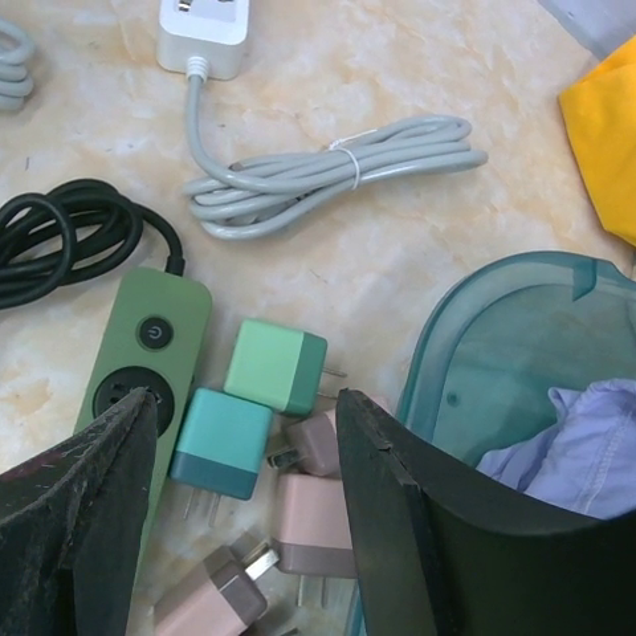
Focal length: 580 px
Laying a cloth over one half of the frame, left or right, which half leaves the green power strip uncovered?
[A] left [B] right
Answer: [B] right
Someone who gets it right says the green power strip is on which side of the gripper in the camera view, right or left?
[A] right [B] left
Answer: [B] left
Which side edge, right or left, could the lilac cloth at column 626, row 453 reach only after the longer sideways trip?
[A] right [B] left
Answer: [B] left
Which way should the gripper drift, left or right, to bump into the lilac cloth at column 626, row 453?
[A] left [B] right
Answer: [B] right
